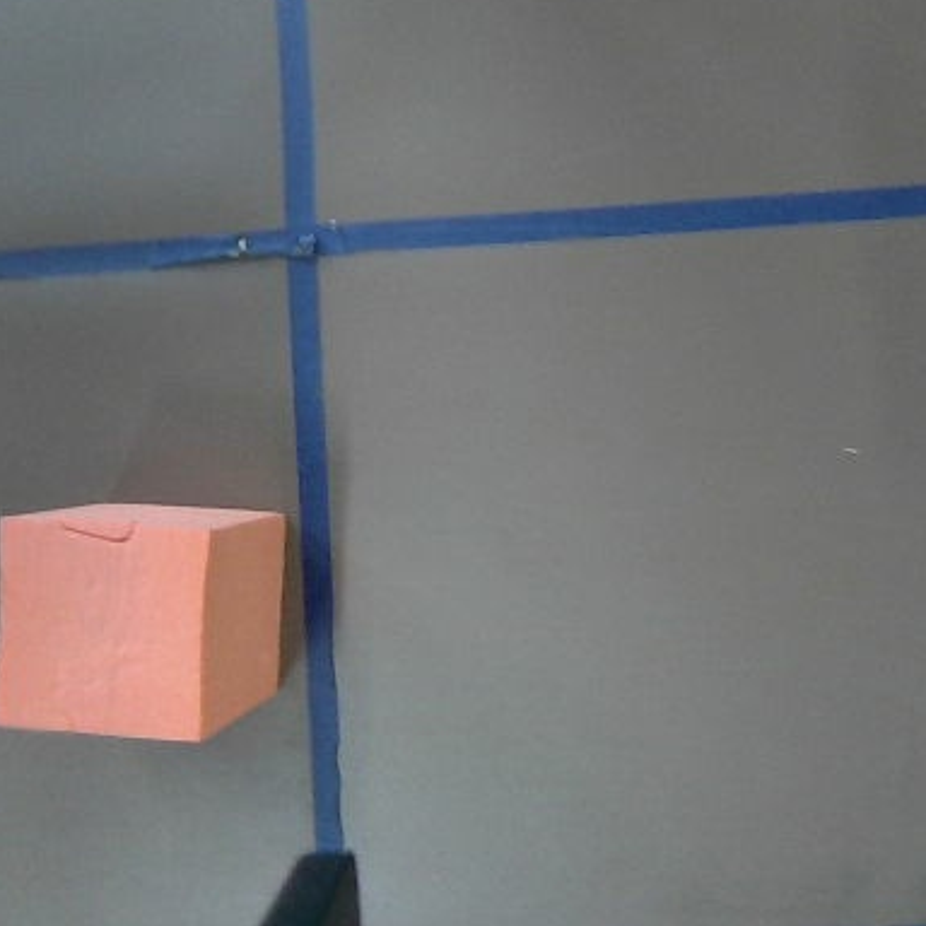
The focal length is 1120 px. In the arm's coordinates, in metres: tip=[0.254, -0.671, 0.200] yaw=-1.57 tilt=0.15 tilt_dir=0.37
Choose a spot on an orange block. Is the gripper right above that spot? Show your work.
Orange block: at (141, 611)
Going straight down, the gripper lands at: (689, 670)
Gap right in the picture ≈ -0.150 m
Gap up in the picture ≈ 0.027 m
Picture right, in the arm's axes = (cos(yaw), sin(yaw)) = (cos(-1.57), sin(-1.57)) = (0.001, -1.000)
Picture up, in the arm's axes = (-sin(yaw), cos(yaw)) = (1.000, 0.001)
Move = gap right × picture right + gap up × picture up = -0.150 × (0.001, -1.000) + 0.027 × (1.000, 0.001) = (0.027, 0.150) m
Target = tip + move = (0.254, -0.671) + (0.027, 0.150) = (0.281, -0.521) m
Distance to move = √(0.027² + 0.150²) = 0.152 m
Lined up (within 0.02 m)? 0.152 ≥ 0.02, so no
